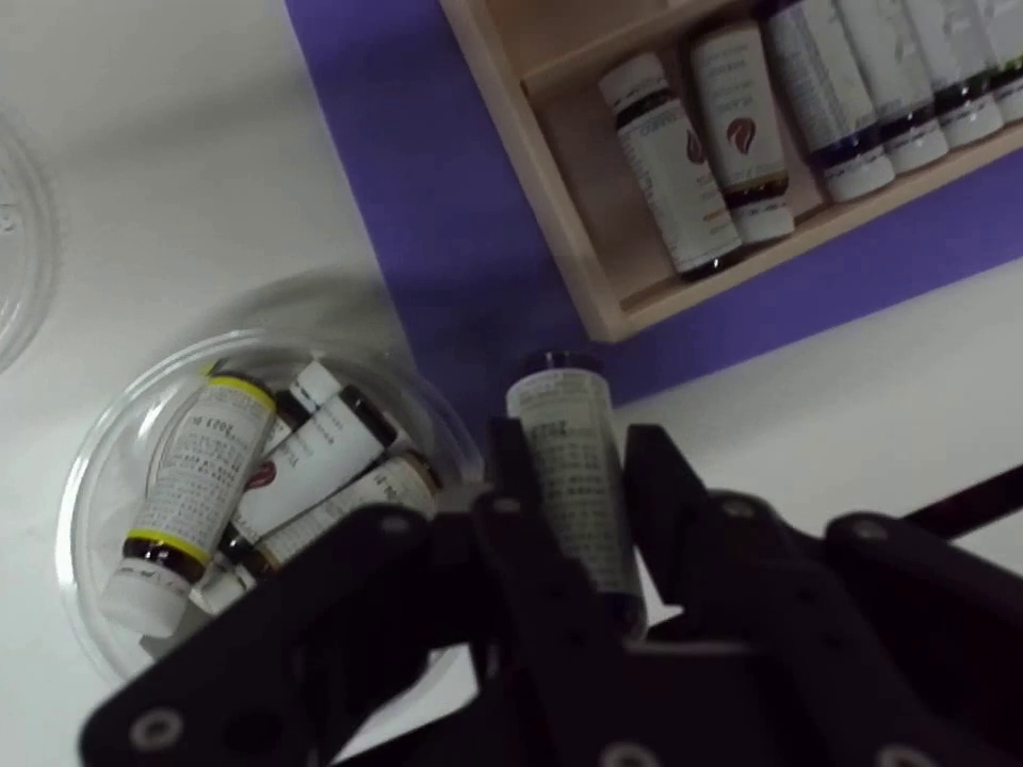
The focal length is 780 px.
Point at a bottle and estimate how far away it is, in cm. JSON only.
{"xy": [660, 140], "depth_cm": 26.8}
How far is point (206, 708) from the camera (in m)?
0.083
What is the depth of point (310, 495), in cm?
23.1
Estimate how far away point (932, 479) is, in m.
0.323
